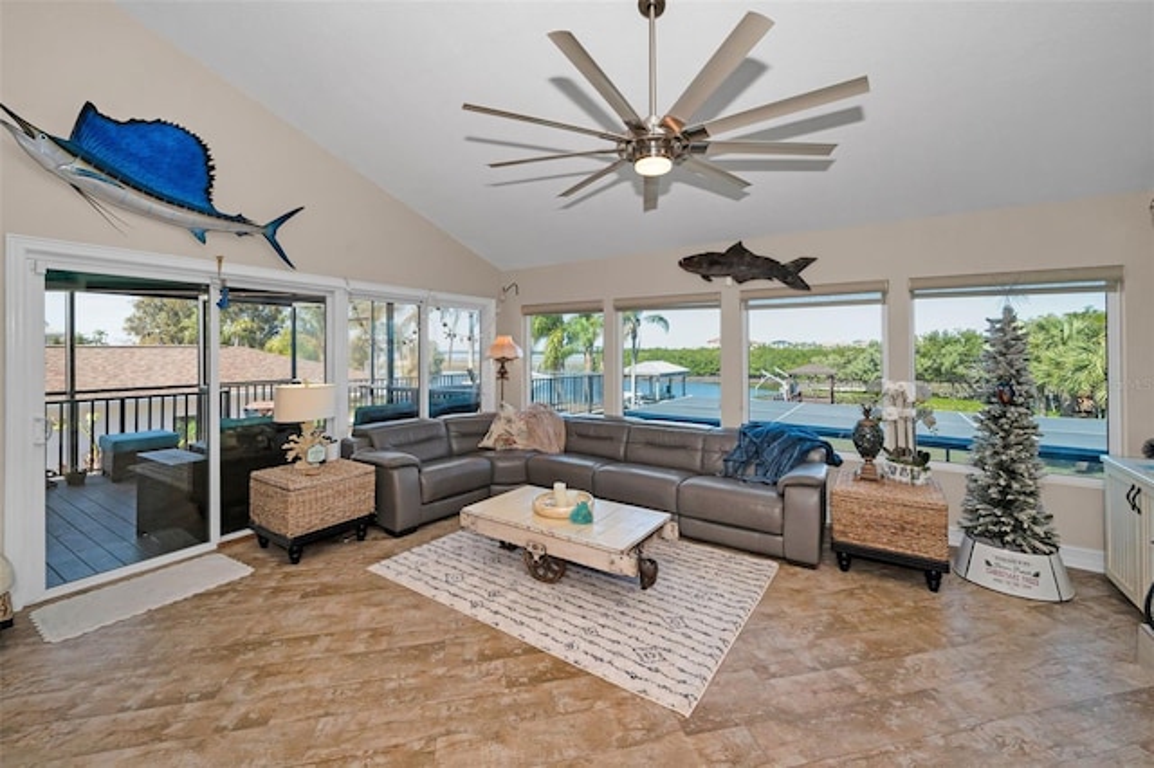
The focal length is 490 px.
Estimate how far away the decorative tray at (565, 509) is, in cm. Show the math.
Opposite edges: (532, 504), (593, 504)
Physical size ≈ 39.5 cm
Size in the image = 593 - 532 = 61 px
Distance from the camera = focal length × physical size / size in the image = 490 × 39.5 / 61 = 317.3 cm
